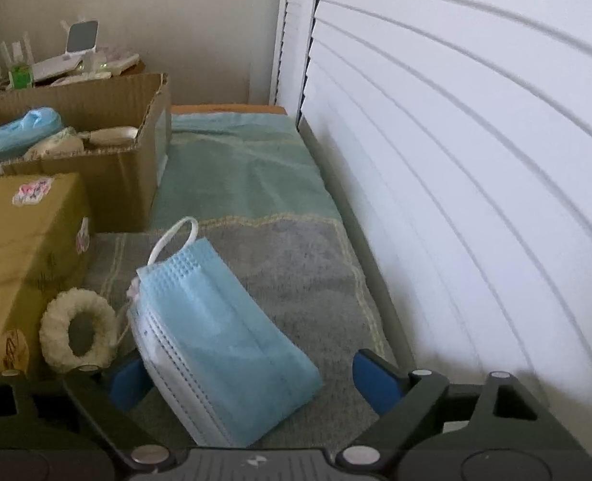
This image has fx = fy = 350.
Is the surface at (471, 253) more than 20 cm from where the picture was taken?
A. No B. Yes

A

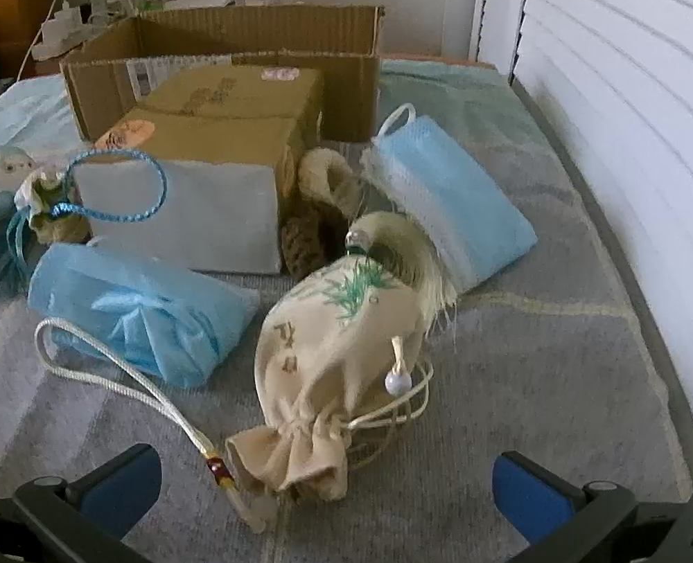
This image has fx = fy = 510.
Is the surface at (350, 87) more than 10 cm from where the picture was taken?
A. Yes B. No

A

